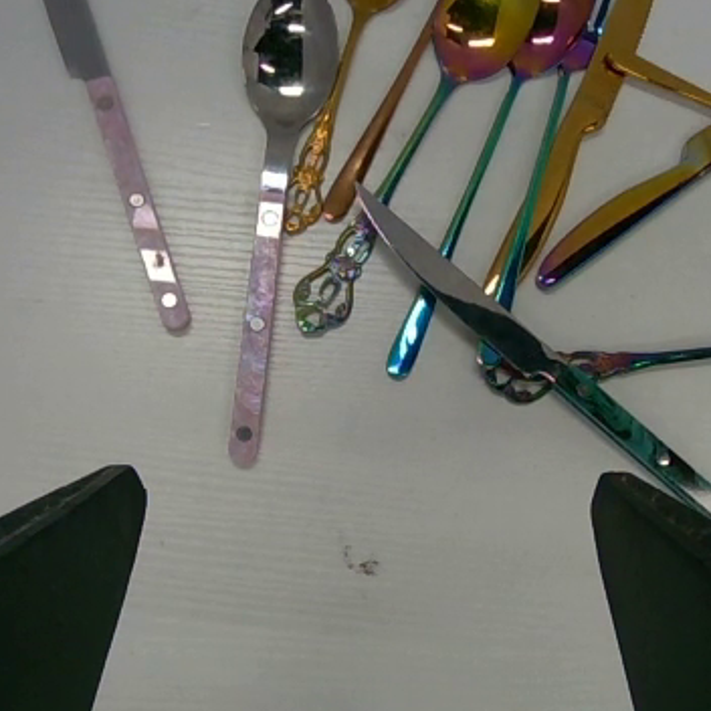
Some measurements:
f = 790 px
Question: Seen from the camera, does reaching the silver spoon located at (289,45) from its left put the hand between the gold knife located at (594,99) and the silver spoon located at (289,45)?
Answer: No.

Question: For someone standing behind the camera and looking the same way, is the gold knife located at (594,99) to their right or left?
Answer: Right.

